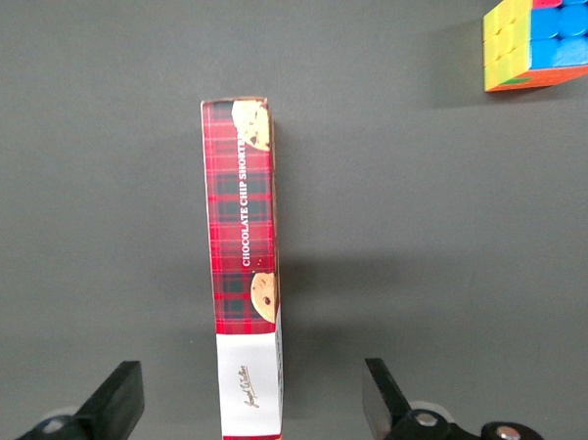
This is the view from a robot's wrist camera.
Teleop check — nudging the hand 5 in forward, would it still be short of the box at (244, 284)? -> no
